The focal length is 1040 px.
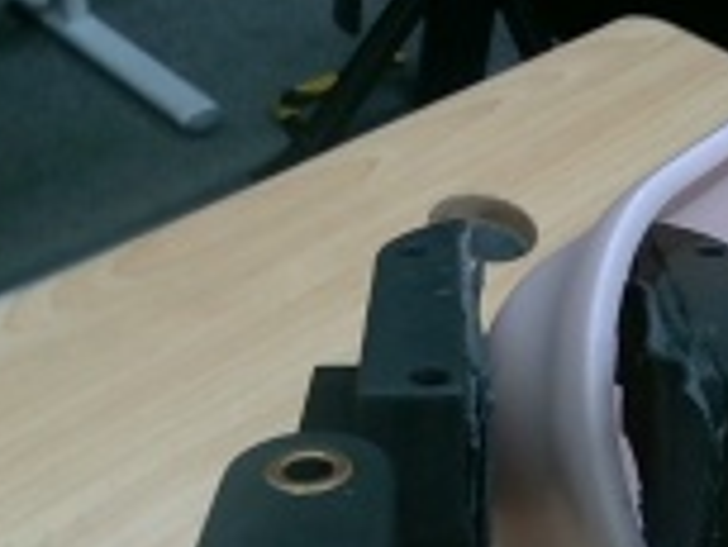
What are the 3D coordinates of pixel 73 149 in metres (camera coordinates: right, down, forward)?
(-0.424, -0.181, 1.596)

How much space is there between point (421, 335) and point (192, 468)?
0.891ft

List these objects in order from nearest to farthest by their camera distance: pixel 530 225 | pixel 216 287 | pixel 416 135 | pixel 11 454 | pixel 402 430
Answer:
pixel 402 430 → pixel 11 454 → pixel 216 287 → pixel 530 225 → pixel 416 135

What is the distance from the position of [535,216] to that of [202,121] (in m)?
1.224

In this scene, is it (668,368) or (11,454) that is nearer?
(668,368)

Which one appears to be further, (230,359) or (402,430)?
(230,359)

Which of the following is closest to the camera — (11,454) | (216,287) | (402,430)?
(402,430)

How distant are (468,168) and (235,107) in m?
1.264

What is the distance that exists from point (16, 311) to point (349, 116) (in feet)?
3.730

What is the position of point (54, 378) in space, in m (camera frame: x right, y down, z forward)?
(-0.108, 0.038, 0.378)

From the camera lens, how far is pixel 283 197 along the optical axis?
1.530 feet

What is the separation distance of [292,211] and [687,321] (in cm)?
37.4

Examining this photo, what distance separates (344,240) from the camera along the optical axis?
0.446 metres

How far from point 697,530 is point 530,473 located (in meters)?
0.016

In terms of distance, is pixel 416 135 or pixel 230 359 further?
pixel 416 135

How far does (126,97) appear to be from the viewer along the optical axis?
1.710m

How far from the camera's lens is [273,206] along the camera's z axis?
0.460 metres

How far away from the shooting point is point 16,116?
5.427 ft

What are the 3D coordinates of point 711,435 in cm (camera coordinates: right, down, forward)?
(2.8, 1.3, 8.0)

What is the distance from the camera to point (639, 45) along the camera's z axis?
1.933ft

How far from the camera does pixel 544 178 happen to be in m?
0.489

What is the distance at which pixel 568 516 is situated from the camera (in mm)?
90

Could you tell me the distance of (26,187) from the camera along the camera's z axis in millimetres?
1527
